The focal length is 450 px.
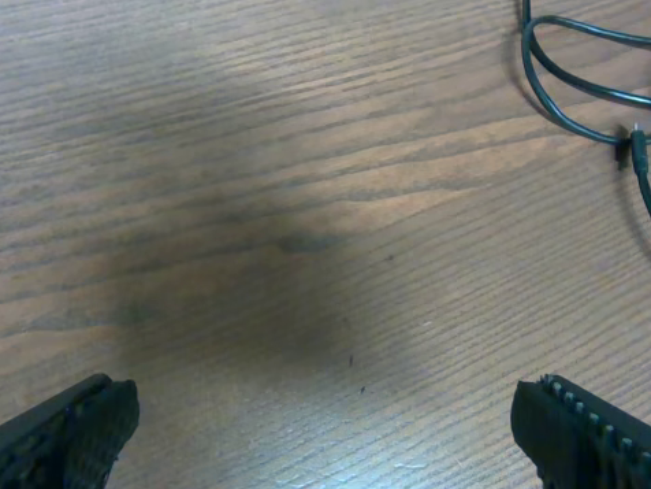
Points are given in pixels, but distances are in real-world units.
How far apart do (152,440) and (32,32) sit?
22.0 cm

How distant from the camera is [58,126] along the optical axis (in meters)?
0.22

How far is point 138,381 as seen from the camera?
188 mm

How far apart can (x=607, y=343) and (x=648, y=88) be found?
6.70 inches

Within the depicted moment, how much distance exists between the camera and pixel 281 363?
19.7cm

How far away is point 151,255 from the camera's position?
0.21m

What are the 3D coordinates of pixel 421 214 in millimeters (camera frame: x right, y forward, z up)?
(49, 228, 15)

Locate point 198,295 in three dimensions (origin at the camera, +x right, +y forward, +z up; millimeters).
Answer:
(-57, 202, -23)

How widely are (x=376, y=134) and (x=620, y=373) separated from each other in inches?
6.69

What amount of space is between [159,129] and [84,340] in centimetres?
10.8

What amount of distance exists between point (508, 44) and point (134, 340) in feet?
0.88

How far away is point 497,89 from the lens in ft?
0.85

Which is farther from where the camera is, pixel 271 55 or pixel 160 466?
pixel 271 55

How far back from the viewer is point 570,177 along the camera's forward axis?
0.809 feet

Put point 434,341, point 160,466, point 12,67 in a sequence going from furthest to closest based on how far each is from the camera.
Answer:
point 12,67, point 434,341, point 160,466

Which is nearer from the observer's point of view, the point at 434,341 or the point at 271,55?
the point at 434,341

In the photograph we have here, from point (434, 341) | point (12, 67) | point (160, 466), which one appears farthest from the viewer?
point (12, 67)

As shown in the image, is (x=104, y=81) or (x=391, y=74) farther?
(x=391, y=74)

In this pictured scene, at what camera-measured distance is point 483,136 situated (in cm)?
24.9

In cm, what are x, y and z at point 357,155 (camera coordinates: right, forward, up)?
(1.7, 23.5, 4.7)

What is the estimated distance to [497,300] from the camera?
0.715 feet

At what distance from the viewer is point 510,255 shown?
0.743 feet

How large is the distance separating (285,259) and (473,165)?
0.380 ft
